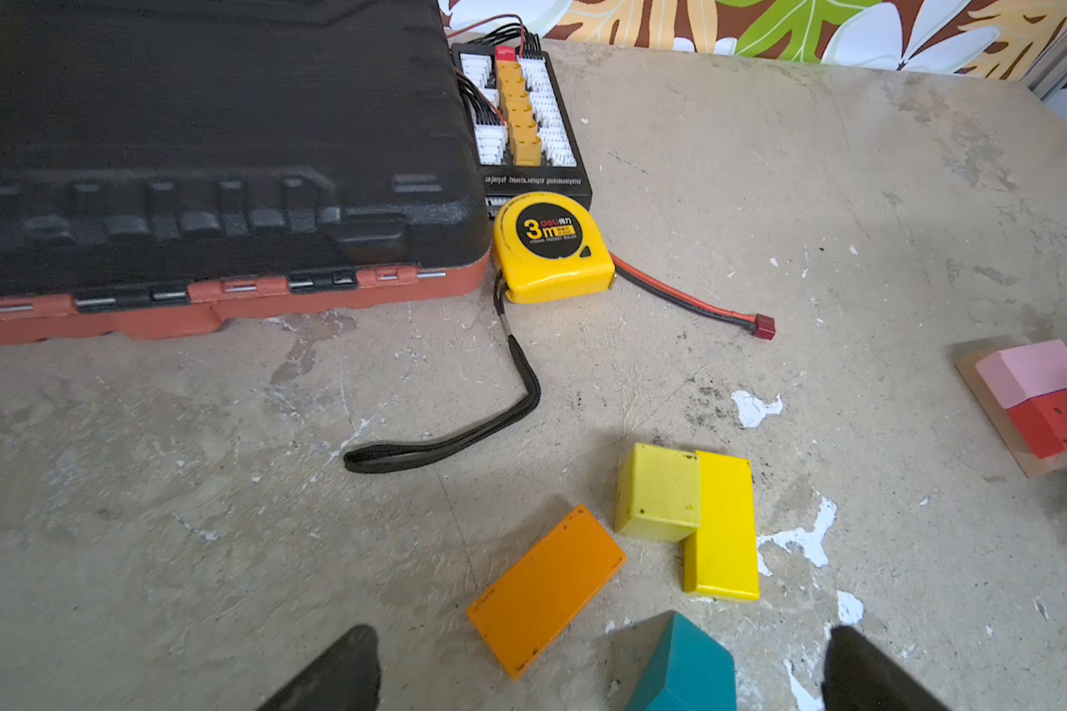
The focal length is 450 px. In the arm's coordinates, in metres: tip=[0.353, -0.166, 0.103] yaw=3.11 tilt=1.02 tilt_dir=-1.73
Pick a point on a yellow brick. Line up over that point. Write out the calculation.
Yellow brick: pixel (724, 531)
Going straight down, the gripper lands at: (548, 673)
Offset right in the picture: about 0.072 m
Offset up in the picture: about 0.048 m
Picture right, in the arm's axes = (cos(yaw), sin(yaw)) = (cos(3.11), sin(3.11)) = (-1.000, 0.032)
Picture up, in the arm's axes = (-sin(yaw), cos(yaw)) = (-0.032, -1.000)
Move = offset right * picture right + offset up * picture up = 0.072 * (-1.000, 0.032) + 0.048 * (-0.032, -1.000) = (-0.074, -0.046) m
Target = tip + move = (0.353, -0.166) + (-0.074, -0.046) = (0.279, -0.212) m
Length of the move = sqrt((-0.074)^2 + (-0.046)^2) = 0.087 m
Lined up already (within 0.02 m)? 0.087 >= 0.02, so no
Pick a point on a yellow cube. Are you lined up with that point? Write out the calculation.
Yellow cube: pixel (656, 492)
Going straight down, the gripper lands at: (548, 673)
Offset right in the picture: about 0.037 m
Offset up in the picture: about 0.057 m
Picture right, in the arm's axes = (cos(yaw), sin(yaw)) = (cos(3.11), sin(3.11)) = (-1.000, 0.032)
Picture up, in the arm's axes = (-sin(yaw), cos(yaw)) = (-0.032, -1.000)
Move = offset right * picture right + offset up * picture up = 0.037 * (-1.000, 0.032) + 0.057 * (-0.032, -1.000) = (-0.039, -0.056) m
Target = tip + move = (0.353, -0.166) + (-0.039, -0.056) = (0.314, -0.222) m
Length of the move = sqrt((-0.039)^2 + (-0.056)^2) = 0.068 m
Lined up (within 0.02 m)? 0.068 >= 0.02, so no
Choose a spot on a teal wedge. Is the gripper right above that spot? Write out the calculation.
Teal wedge: pixel (679, 703)
Going straight down, the gripper lands at: (548, 673)
Offset right in the picture: about 0.041 m
Offset up in the picture: about -0.010 m
Picture right, in the arm's axes = (cos(yaw), sin(yaw)) = (cos(3.11), sin(3.11)) = (-1.000, 0.032)
Picture up, in the arm's axes = (-sin(yaw), cos(yaw)) = (-0.032, -1.000)
Move = offset right * picture right + offset up * picture up = 0.041 * (-1.000, 0.032) + (-0.010) * (-0.032, -1.000) = (-0.041, 0.011) m
Target = tip + move = (0.353, -0.166) + (-0.041, 0.011) = (0.312, -0.155) m
Length of the move = sqrt((-0.041)^2 + 0.011^2) = 0.042 m
Lined up (within 0.02 m)? 0.042 >= 0.02, so no
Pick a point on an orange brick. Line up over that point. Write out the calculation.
Orange brick: pixel (545, 589)
Going straight down, the gripper lands at: (548, 673)
Offset right in the picture: about -0.004 m
Offset up in the picture: about 0.025 m
Picture right, in the arm's axes = (cos(yaw), sin(yaw)) = (cos(3.11), sin(3.11)) = (-1.000, 0.032)
Picture up, in the arm's axes = (-sin(yaw), cos(yaw)) = (-0.032, -1.000)
Move = offset right * picture right + offset up * picture up = -0.004 * (-1.000, 0.032) + 0.025 * (-0.032, -1.000) = (0.003, -0.025) m
Target = tip + move = (0.353, -0.166) + (0.003, -0.025) = (0.356, -0.191) m
Length of the move = sqrt(0.003^2 + (-0.025)^2) = 0.025 m
Lined up already (within 0.02 m)? 0.025 >= 0.02, so no
